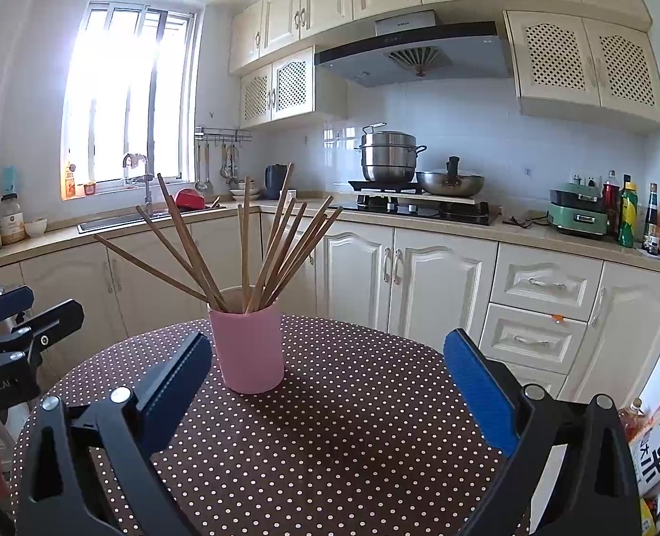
Is the camera closer to the cup seen at column 248, row 347 than to the point at column 393, row 92? Answer in JSON.
Answer:
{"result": true}
How far is the point at column 345, row 280 from me, looking through this camera? Give it in feet. Answer in JSON.
Answer:
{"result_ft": 4.2}
depth from camera for the point at column 89, row 173
Give it in feet. Answer in JSON.
Answer:
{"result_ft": 4.0}
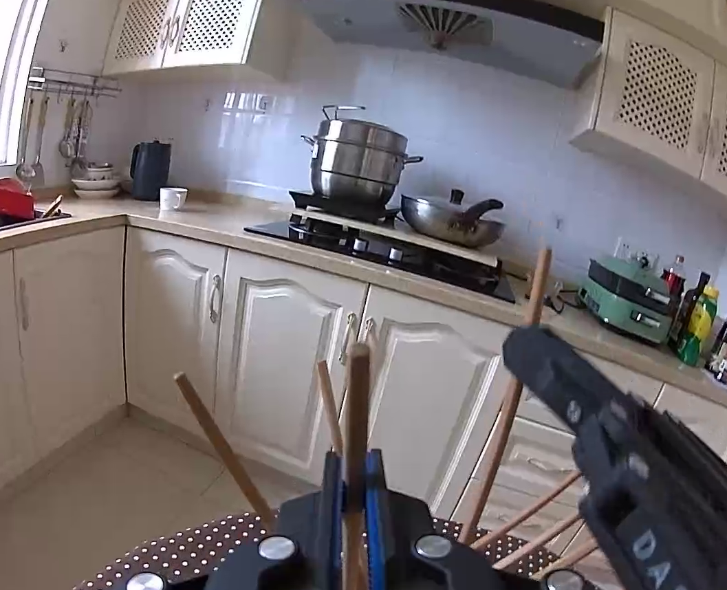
How far is the point at column 7, row 379 from me, looking through this camera? Give it in feet. Answer in JSON.
Answer:
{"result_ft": 2.7}
depth from camera for the point at column 260, row 388
Give it in feet. Answer in JSON.
Answer:
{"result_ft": 3.9}
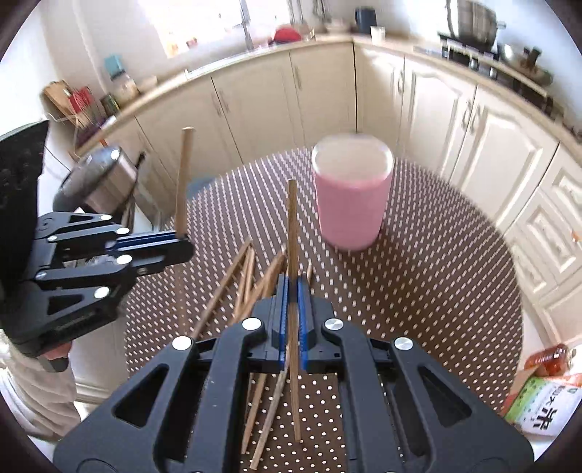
How far is the point at column 391, row 164 from me, looking through this camera? Give it in feet. Answer in JSON.
Answer:
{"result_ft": 0.6}
depth from camera for the point at column 374, row 76
Give it in feet. Answer in JSON.
Answer:
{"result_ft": 3.4}
